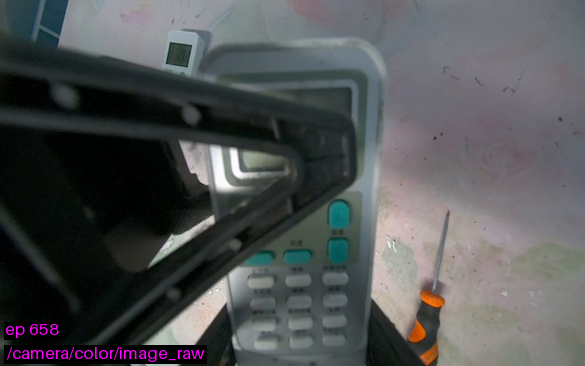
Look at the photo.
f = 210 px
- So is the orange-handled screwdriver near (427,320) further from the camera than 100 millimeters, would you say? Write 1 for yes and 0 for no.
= 1
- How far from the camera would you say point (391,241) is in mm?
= 214
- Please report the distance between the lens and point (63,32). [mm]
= 361
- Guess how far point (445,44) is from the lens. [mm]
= 204
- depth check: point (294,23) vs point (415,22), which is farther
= point (294,23)
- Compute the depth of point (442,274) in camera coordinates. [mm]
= 201
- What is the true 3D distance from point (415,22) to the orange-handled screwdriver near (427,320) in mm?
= 275
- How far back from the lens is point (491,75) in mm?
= 194
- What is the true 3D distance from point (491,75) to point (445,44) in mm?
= 51
